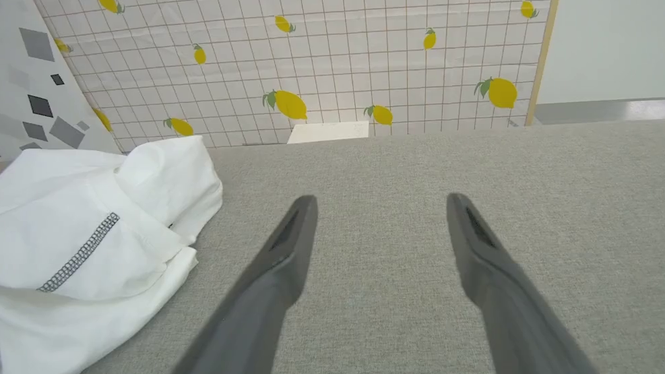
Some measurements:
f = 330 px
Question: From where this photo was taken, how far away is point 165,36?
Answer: 85.9cm.

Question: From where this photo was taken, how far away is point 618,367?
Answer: 17.3cm.

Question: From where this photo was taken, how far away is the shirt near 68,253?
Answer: 23.1cm.

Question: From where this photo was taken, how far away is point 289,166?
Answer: 40.2cm.

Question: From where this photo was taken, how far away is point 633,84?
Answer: 94.5cm.

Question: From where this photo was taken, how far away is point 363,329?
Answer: 22.2cm.

